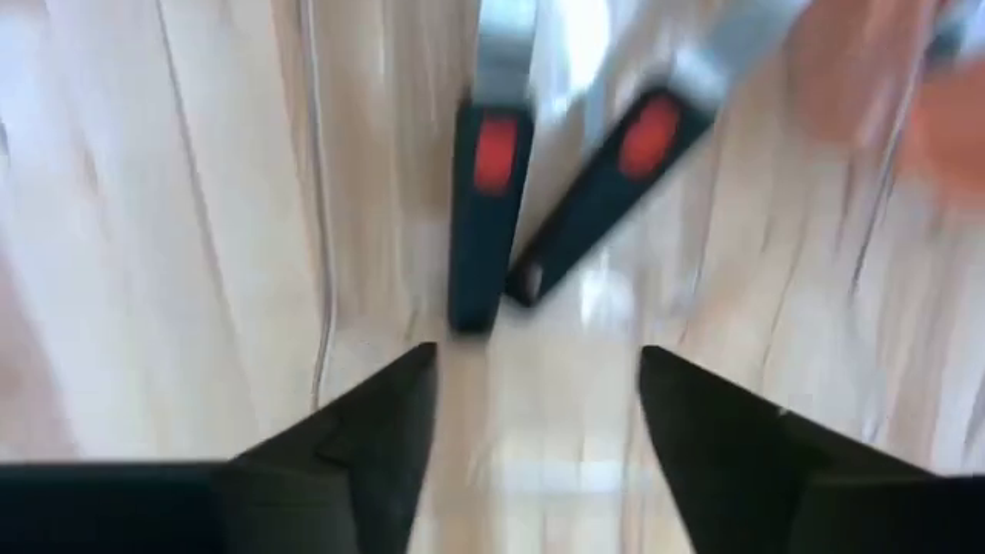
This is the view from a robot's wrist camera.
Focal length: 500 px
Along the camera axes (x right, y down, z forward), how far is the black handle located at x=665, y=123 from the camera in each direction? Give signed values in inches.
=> (2.1, -1.9, 6.2)
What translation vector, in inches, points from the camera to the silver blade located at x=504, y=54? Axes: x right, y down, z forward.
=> (0.1, -2.7, 6.1)
